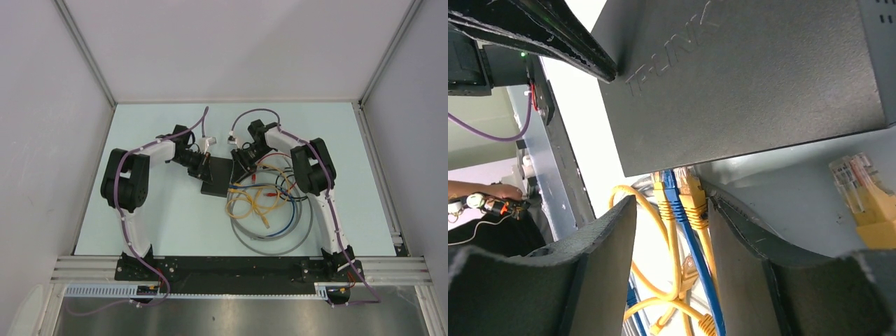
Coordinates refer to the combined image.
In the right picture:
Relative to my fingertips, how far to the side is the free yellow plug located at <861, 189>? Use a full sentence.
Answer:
For the fingers to line up with the free yellow plug located at <861, 189>, the hand should shift 6.4 cm to the right.
